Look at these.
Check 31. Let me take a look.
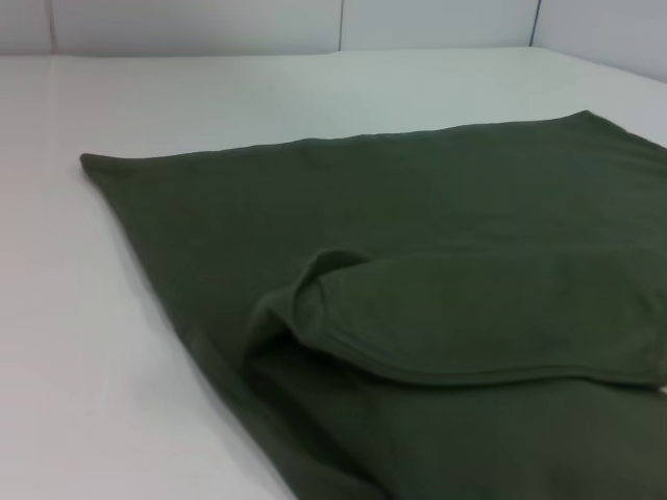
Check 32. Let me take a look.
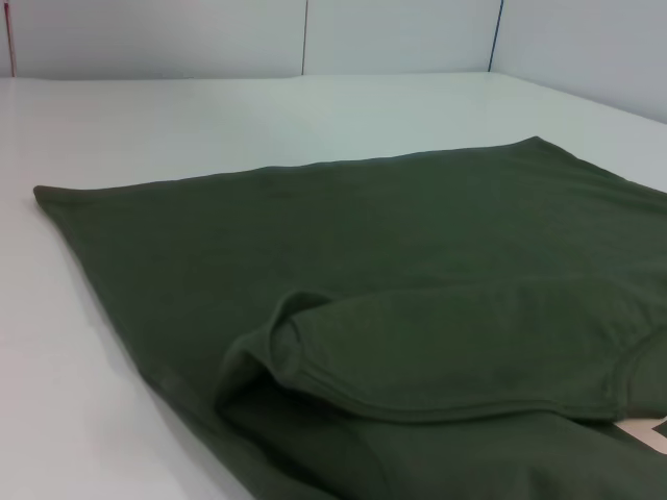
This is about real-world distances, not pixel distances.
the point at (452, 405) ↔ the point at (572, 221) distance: 27.8 centimetres
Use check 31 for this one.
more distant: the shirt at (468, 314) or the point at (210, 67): the point at (210, 67)
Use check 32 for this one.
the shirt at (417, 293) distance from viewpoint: 37.4 centimetres
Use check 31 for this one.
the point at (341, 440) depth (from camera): 23.8 centimetres
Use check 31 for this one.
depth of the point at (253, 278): 34.1 centimetres
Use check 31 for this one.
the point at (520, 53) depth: 103.1 centimetres
